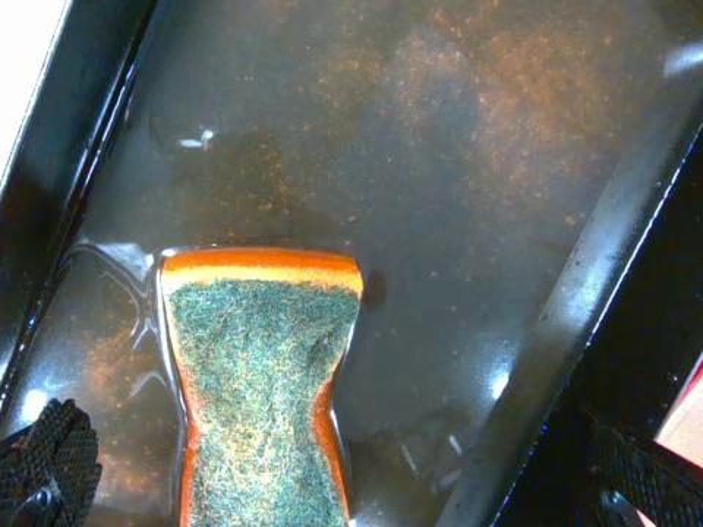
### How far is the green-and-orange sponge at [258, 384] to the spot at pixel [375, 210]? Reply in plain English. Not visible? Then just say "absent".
That's roughly 0.063 meters.

